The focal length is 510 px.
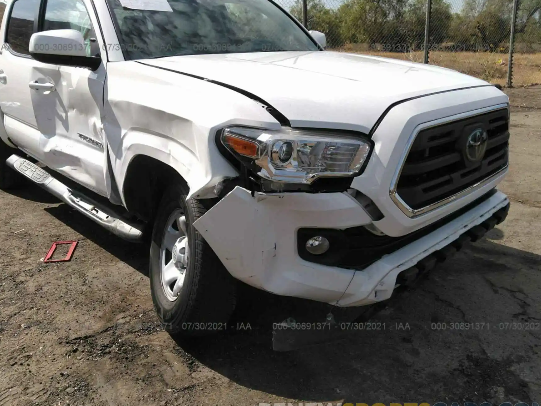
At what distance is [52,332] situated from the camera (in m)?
2.90

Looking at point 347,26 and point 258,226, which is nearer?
point 258,226

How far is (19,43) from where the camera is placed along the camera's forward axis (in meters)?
4.36

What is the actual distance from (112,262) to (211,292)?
5.42ft

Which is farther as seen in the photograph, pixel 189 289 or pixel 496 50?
pixel 496 50

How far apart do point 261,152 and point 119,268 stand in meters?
2.12

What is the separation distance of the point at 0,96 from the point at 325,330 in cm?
395

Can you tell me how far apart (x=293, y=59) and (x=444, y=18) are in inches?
415

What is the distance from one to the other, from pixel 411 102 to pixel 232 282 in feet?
3.81

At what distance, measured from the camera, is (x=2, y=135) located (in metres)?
4.88

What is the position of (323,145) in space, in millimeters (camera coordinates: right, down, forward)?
(210, -231, 2029)

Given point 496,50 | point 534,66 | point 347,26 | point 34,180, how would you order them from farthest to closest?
point 534,66 > point 496,50 > point 347,26 > point 34,180

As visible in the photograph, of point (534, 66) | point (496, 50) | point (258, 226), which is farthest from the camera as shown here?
point (534, 66)

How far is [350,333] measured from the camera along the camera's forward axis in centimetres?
242

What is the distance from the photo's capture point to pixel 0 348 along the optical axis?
2.76 meters

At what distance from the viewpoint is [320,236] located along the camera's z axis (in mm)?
2150

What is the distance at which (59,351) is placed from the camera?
8.97 ft

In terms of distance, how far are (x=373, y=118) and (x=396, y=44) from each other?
10314 millimetres

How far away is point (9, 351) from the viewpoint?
2731mm

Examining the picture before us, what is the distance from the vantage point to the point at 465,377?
2499 mm

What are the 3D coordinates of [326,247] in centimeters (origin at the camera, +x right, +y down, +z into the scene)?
(24, 19, 216)

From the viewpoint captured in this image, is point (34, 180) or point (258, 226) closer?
point (258, 226)

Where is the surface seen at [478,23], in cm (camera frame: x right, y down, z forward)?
(601, -519, 1476)
